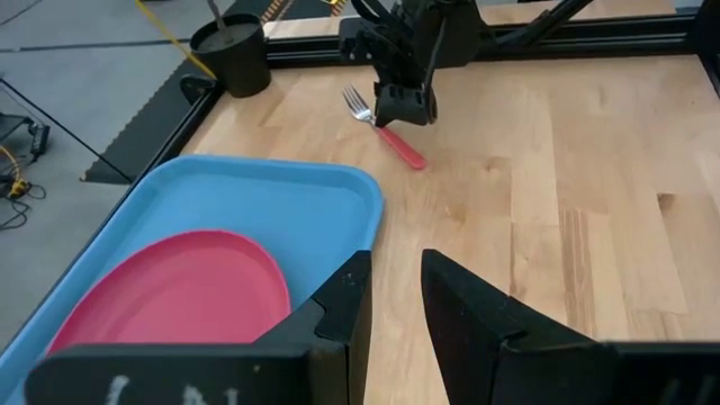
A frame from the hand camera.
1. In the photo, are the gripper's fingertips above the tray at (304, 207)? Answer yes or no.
No.
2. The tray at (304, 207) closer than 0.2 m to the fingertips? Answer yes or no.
No.
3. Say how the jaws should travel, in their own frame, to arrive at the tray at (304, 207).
0.084 m left, 0.100 m down, 0.328 m forward.
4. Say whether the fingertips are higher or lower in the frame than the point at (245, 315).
Higher.
